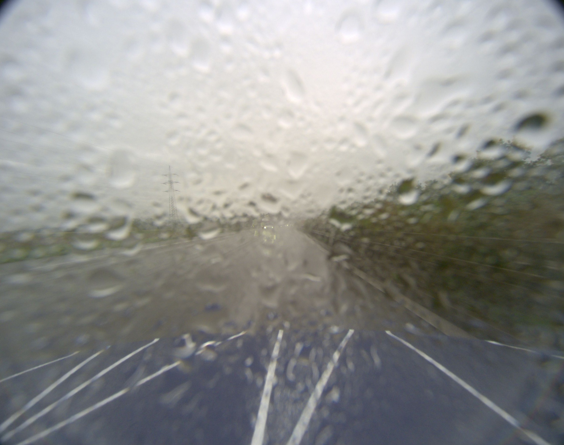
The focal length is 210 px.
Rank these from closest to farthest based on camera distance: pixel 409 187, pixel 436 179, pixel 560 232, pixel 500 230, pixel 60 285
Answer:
1. pixel 560 232
2. pixel 500 230
3. pixel 60 285
4. pixel 436 179
5. pixel 409 187

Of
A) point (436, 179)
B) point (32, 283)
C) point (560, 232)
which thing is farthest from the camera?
point (436, 179)

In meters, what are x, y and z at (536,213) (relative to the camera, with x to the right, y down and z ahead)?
(3.76, -0.13, 3.09)

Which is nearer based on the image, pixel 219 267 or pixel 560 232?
pixel 560 232

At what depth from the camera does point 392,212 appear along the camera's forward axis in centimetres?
862

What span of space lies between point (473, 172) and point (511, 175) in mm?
6011

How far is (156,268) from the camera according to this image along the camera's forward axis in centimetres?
840

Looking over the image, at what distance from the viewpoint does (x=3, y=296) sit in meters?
5.38

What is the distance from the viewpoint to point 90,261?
1066cm

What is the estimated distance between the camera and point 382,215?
883 centimetres

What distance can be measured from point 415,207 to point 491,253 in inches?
216

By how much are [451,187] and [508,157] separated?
29.0ft

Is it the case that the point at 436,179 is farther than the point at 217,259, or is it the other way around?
the point at 436,179

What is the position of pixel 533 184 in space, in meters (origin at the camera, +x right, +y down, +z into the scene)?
(31.12, -4.65, 25.91)

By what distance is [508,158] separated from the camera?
87.3 ft

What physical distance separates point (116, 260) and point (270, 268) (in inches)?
359

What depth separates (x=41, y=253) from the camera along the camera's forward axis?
12957 millimetres

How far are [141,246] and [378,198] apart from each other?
67.8 m

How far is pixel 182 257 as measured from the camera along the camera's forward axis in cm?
1097

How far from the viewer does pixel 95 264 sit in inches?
376

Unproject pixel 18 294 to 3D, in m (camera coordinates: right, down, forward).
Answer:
(-6.96, 1.92, 5.44)

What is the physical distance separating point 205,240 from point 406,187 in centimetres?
5172

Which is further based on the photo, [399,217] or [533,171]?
[533,171]
